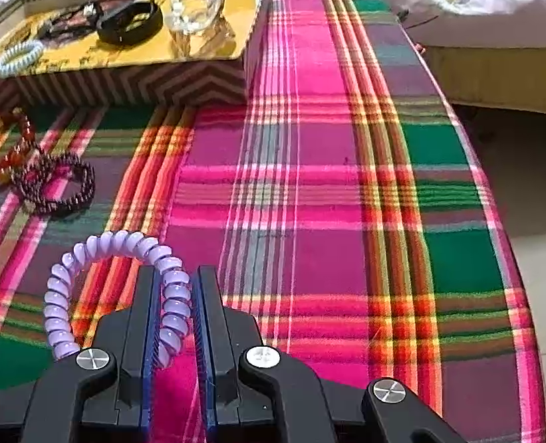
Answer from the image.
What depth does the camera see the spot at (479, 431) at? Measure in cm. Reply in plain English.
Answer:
From where the picture was taken, the spot at (479, 431) is about 13.0 cm away.
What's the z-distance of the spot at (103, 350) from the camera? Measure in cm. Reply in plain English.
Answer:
In this image, the depth of the spot at (103, 350) is roughly 7.8 cm.
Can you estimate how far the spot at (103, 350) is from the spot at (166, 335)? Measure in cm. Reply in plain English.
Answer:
The spot at (166, 335) and the spot at (103, 350) sit about 4.0 cm from each other.
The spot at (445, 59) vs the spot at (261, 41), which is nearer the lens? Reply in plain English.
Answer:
Measured from the camera, the closer of the spot at (445, 59) and the spot at (261, 41) is the spot at (261, 41).
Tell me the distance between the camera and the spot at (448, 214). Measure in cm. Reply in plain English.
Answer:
The spot at (448, 214) has a depth from the camera of 19.5 cm.
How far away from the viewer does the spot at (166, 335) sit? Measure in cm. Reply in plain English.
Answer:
The spot at (166, 335) has a depth from the camera of 11.7 cm.
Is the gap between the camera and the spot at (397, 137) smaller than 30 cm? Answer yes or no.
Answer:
yes
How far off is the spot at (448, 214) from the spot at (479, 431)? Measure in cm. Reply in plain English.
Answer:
The spot at (448, 214) lies at a distance from the spot at (479, 431) of about 10.6 cm.
